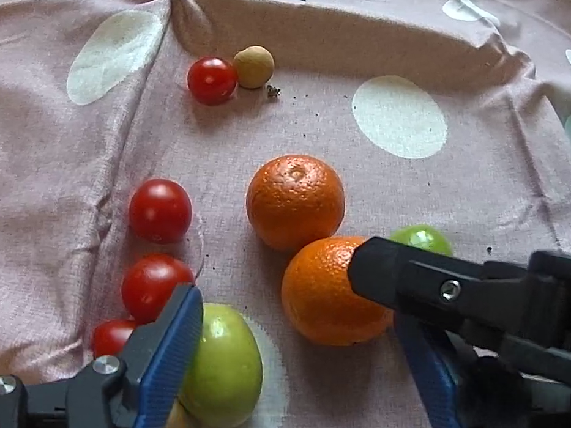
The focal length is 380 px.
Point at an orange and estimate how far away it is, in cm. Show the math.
Location: (296, 203)
Edge pixels: (249, 222), (340, 179)
Size in pixels = √((340 − 249)² + (222 − 179)²) = 101 px
Actual size ≈ 4.1 cm
Depth = focal length × actual size ÷ size in pixels = 380 × 4.1 ÷ 101 = 15.4 cm
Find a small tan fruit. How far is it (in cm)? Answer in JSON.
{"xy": [256, 63], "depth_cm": 20.5}
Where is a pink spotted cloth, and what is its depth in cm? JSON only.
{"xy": [453, 13], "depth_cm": 30.2}
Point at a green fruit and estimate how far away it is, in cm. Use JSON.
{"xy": [221, 386], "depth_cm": 10.5}
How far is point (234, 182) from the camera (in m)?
0.185
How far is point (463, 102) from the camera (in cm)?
25.2
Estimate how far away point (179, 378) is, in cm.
8.7
